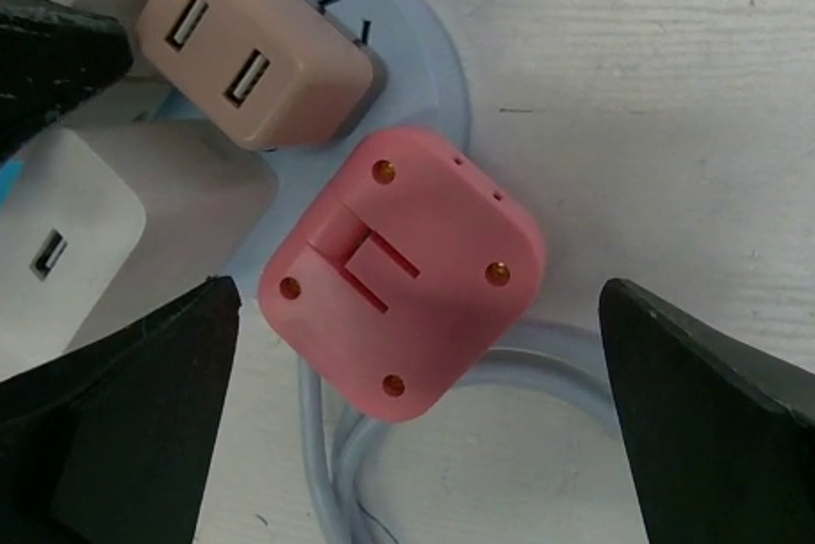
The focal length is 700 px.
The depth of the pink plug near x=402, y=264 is 0.168 meters.
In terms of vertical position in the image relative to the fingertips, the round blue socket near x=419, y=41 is further up.
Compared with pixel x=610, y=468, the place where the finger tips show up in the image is higher.
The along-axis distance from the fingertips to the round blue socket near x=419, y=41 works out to 0.067 meters.
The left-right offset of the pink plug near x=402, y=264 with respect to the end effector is 0.004 meters to the left.
